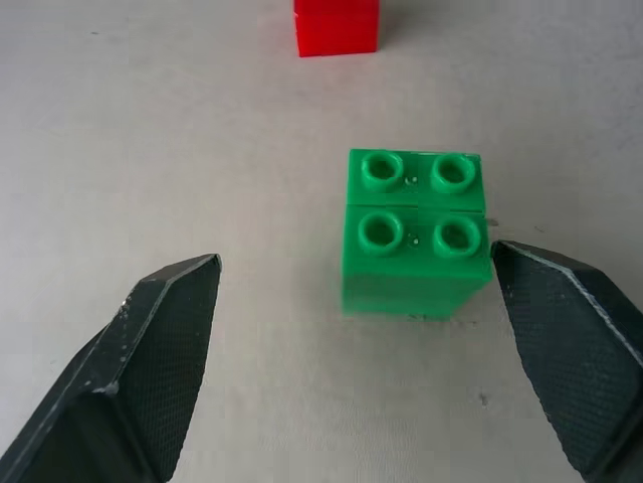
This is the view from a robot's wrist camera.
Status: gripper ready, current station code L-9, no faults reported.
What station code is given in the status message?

Station code L-9

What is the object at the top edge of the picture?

It is a red block, partly cut off by the edge of the picture.

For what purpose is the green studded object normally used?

Building toy structures

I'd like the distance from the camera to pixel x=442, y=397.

9.9 cm

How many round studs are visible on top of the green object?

There are four round studs visible.

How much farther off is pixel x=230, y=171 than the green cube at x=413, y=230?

4.3 cm

